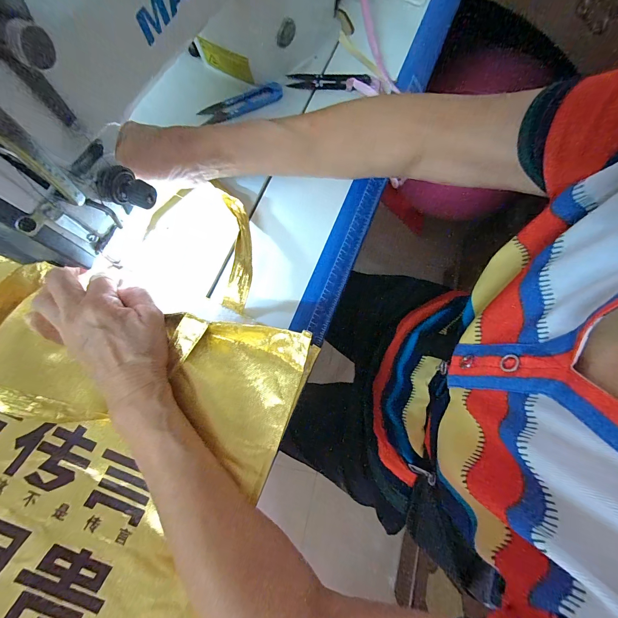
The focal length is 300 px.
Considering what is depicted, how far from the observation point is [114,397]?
0.236m

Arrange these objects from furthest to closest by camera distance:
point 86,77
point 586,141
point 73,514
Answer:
point 73,514, point 586,141, point 86,77

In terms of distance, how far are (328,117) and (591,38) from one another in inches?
26.68

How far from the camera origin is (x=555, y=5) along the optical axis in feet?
1.784

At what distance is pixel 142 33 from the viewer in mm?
166

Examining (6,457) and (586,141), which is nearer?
(586,141)

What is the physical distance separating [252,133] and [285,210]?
0.086 m

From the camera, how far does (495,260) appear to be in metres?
0.293

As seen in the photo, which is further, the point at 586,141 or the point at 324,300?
the point at 324,300

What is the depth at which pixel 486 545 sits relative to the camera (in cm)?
21.3

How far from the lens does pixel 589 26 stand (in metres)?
0.539

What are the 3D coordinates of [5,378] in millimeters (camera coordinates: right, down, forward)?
(-267, 61, 261)

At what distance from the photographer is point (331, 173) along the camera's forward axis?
0.309 metres

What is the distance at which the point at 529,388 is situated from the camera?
0.685 feet

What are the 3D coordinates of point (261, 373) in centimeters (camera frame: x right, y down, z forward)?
(-4.4, 6.1, 28.0)

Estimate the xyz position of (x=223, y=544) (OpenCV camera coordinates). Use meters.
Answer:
(-0.056, 0.155, 0.195)

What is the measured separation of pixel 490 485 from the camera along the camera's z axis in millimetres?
198

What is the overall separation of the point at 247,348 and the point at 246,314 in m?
0.037

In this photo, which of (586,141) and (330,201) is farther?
(330,201)

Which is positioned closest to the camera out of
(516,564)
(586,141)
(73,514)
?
(516,564)

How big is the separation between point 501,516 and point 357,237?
274 mm

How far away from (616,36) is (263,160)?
690mm

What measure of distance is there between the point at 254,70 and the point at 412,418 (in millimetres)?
434
